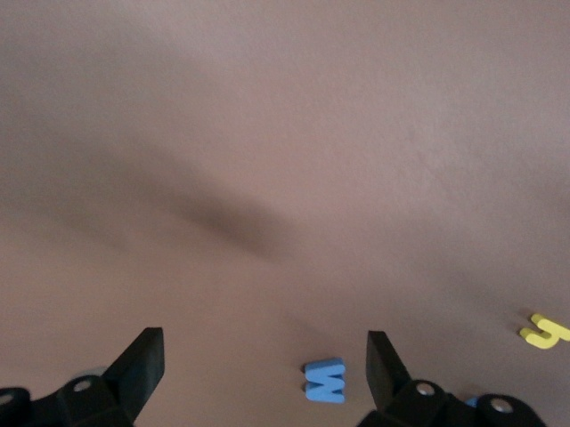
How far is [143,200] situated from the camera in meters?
0.233

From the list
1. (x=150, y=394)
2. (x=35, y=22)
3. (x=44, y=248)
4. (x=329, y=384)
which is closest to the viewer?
(x=150, y=394)

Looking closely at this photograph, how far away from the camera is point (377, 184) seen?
0.233 metres

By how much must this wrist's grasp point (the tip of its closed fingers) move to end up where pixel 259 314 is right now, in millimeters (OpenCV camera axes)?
(-11, 12, 98)

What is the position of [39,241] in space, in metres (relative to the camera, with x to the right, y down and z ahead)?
(-0.174, 0.017, 0.240)

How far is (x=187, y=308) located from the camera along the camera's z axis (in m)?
0.259

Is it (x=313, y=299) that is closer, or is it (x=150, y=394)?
(x=150, y=394)

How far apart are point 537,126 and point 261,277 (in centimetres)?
21.1

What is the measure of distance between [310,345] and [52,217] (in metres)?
0.209

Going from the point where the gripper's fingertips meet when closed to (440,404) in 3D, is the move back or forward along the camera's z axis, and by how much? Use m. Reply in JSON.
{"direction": "back", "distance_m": 0.066}

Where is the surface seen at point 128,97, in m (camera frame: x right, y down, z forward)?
(-0.099, -0.075, 0.213)

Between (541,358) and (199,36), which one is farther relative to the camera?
(541,358)

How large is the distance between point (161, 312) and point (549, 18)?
320 millimetres

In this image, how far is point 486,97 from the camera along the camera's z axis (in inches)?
8.56

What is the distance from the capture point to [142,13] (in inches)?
7.86

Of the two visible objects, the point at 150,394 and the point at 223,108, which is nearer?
the point at 150,394

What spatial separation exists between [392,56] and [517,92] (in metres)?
0.084

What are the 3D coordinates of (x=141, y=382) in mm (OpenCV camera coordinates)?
(-55, 62, 128)

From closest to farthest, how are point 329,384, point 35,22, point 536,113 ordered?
1. point 35,22
2. point 536,113
3. point 329,384

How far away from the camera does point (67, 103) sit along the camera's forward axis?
0.701ft

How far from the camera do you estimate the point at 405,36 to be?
206 millimetres

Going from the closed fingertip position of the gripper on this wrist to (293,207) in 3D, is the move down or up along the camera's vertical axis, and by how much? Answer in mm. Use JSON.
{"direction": "up", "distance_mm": 69}

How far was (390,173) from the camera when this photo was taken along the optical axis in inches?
9.09

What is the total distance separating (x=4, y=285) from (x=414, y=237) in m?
0.300

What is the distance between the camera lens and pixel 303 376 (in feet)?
0.920

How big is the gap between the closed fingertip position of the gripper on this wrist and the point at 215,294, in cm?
10.1

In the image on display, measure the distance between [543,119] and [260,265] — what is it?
212 mm
